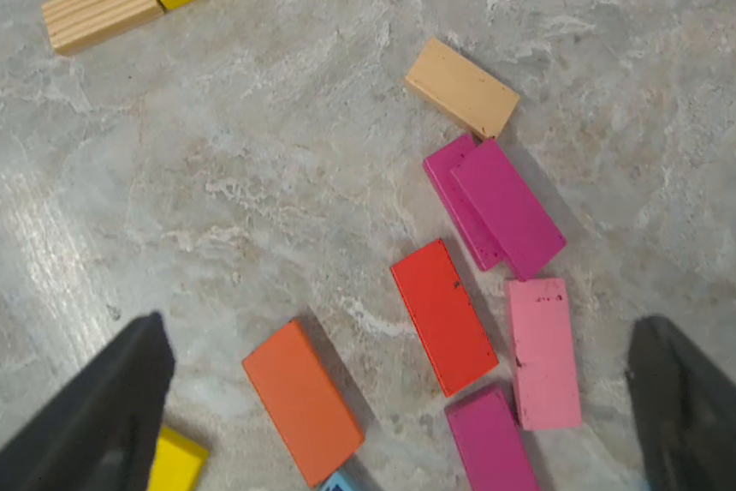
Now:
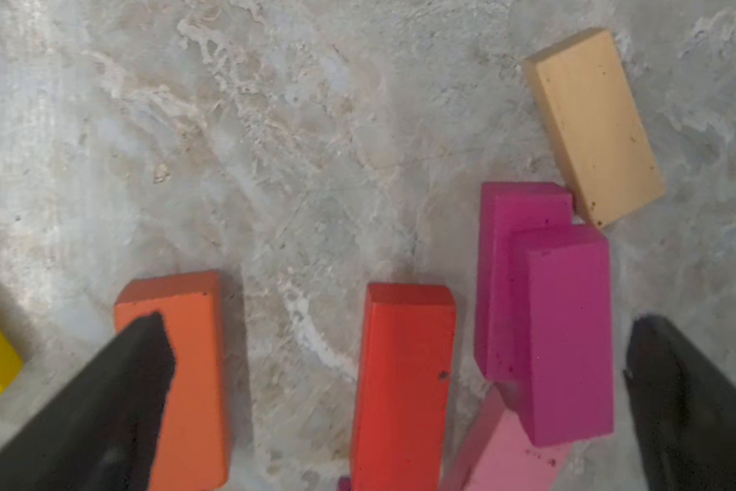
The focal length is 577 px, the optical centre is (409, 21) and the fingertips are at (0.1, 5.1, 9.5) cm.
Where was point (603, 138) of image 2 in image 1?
[462, 89]
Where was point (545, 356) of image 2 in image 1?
[497, 222]
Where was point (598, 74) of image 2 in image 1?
[439, 60]
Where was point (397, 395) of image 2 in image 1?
[442, 322]
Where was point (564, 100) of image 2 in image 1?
[429, 85]
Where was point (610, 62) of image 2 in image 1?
[443, 50]
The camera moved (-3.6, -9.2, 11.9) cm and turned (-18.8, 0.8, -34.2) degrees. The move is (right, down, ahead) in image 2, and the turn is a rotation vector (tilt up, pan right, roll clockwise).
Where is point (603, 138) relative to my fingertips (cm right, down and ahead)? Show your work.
Match in image 1: (462, 89)
Lens distortion: small
Without the rotation = (462, 89) rotated by (18.8, -0.8, 34.2) degrees = (463, -75)
Disparity in y = -75 - 138 = -213 px
Pixels from centre = -75 - 21 = -96 px
Depth = (focal length * move down - pixels from centre * move ahead) / disparity = (577 * (-9.2) - (-96) * 11.9) / (-213) = (-5308.4 - (-1142.4)) / (-213) = -4166 / (-213) = 19.6 cm
Right of the camera ≈ 6.6 cm
Down from the camera ≈ 3.7 cm
From the fingertips = (right, down, depth) - fingertips = (6.6, 3.7, 19.6) - (0.1, 5.1, 9.5) = (6.5, -1.4, 10.1) cm
Between the fingers? no
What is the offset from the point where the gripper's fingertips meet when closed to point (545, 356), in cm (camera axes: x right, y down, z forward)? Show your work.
Match in image 1: (497, 222)
Lens distortion: small
Without the rotation = (497, 222) rotated by (18.8, -0.8, 34.2) degrees = (417, 46)
Disparity in y = 46 - 356 = -310 px
Pixels from centre = 46 - 21 = 25 px
Depth = (focal length * move down - pixels from centre * move ahead) / disparity = (577 * (-9.2) - 25 * 11.9) / (-310) = (-5308.4 - 297.5) / (-310) = -5605.9 / (-310) = 18.1 cm
Right of the camera ≈ 4.3 cm
Down from the camera ≈ 9.8 cm
From the fingertips = (right, down, depth) - fingertips = (4.3, 9.8, 18.1) - (0.1, 5.1, 9.5) = (4.2, 4.7, 8.6) cm
Between the fingers? no
